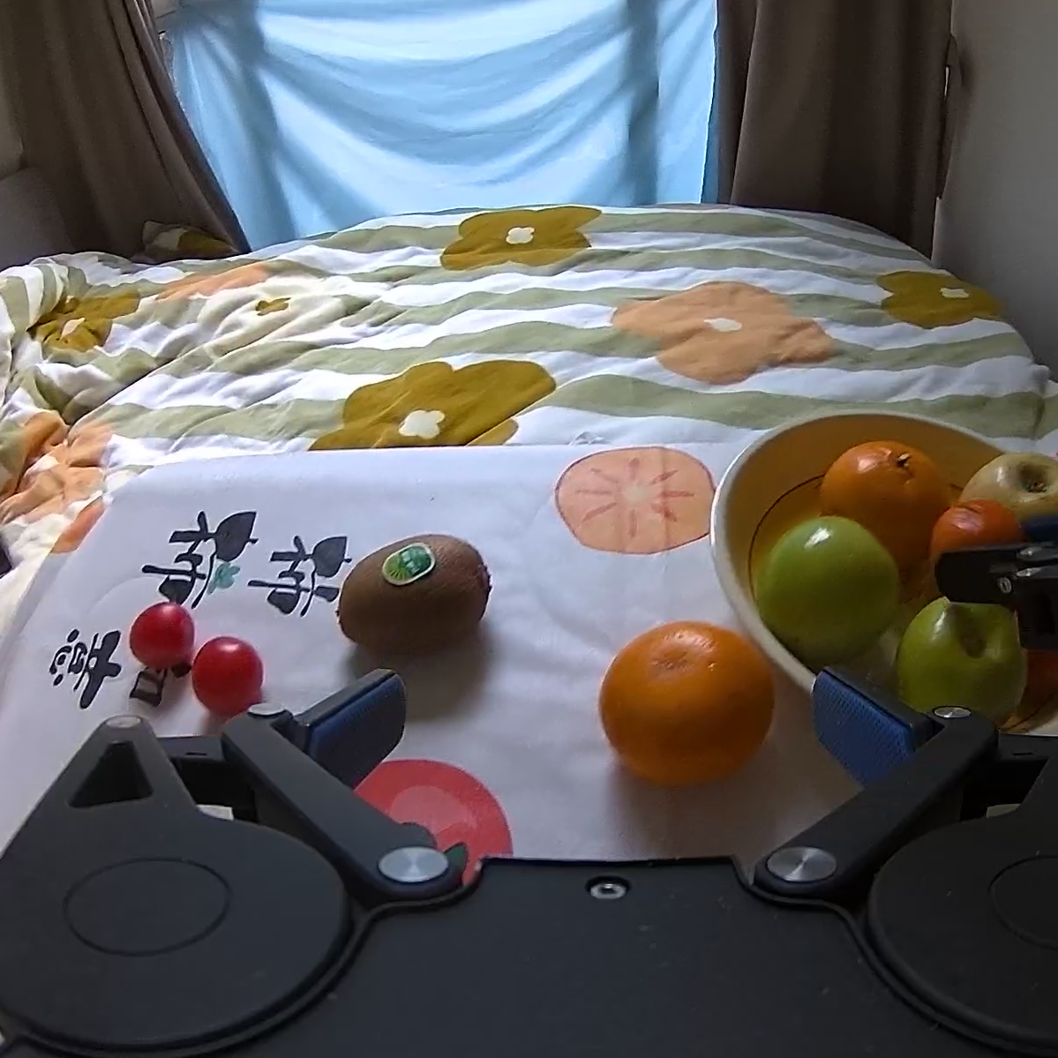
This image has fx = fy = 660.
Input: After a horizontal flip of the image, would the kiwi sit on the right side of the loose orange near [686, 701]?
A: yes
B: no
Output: A: yes
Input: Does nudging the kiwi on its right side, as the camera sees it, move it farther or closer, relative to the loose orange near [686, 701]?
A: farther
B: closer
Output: A: farther
